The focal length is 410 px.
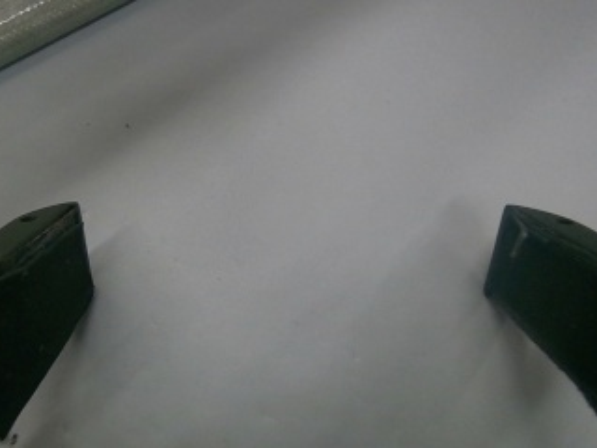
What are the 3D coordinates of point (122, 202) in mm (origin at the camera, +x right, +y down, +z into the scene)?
(-47, -6, 104)

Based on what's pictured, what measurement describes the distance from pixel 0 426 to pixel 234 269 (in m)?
0.056

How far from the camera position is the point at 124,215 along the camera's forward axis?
10.3 centimetres

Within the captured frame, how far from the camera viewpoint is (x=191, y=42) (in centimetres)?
12.7

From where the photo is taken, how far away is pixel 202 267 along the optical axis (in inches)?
3.93

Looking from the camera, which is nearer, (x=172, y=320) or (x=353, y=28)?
(x=172, y=320)

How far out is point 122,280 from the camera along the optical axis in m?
0.096

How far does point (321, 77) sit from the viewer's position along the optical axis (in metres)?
0.126

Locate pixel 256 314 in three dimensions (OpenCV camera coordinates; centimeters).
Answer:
(-1.0, 2.2, 9.7)

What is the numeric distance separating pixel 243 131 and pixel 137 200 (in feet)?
0.117

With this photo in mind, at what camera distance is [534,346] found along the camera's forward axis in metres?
0.102

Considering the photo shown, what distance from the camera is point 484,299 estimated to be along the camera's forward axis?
0.105 metres

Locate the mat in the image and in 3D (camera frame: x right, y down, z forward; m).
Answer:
[288, 140], at (-0.003, -0.024, 0.116)

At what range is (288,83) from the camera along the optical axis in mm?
124

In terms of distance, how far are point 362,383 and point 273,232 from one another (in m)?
0.042

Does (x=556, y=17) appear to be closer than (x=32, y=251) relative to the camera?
No

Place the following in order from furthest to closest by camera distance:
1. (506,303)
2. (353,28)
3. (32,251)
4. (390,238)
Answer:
(353,28) → (390,238) → (506,303) → (32,251)

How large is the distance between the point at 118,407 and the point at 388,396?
0.060 metres
